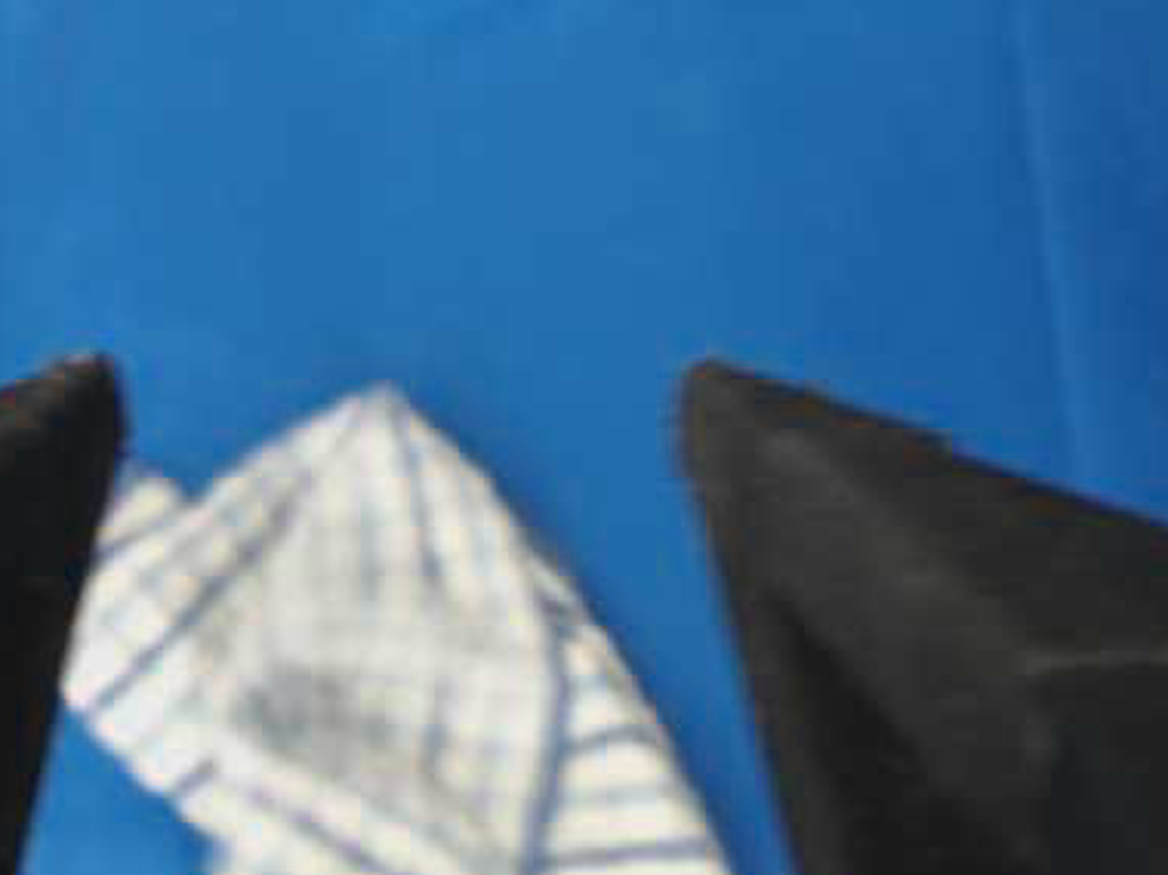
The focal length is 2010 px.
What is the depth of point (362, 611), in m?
0.472
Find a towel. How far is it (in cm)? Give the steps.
Pixel: (383, 747)
Edges: (201, 831), (616, 649)
Apparent span = √((616 - 201)² + (831 - 649)²) = 453 px
Actual span ≈ 10.5 cm
Depth = focal length × actual span / apparent span = 2010 × 10.5 / 453 = 46.6 cm
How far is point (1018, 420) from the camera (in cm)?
51.0
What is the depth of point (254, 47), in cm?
53.4
